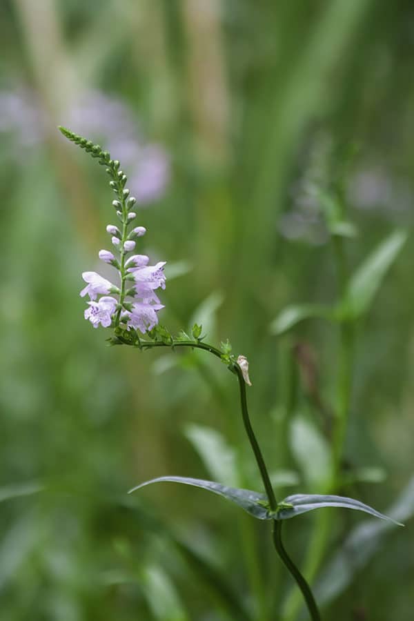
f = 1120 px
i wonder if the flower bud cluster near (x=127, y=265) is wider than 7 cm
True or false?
false
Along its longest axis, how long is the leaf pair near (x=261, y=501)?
13 cm or so.
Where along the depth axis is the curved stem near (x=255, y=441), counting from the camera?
I'd estimate 52 cm.
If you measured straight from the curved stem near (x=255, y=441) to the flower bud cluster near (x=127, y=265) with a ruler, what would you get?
My estimate is 11 cm.
